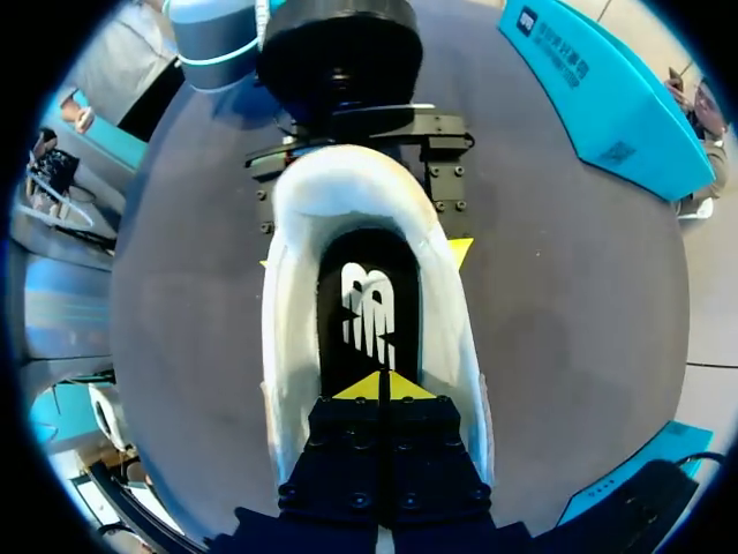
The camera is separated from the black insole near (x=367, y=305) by 0.132 meters.
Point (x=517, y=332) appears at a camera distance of 0.167 meters.
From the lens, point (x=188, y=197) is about 0.190 meters away.
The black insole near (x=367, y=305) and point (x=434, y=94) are 0.230 meters apart.
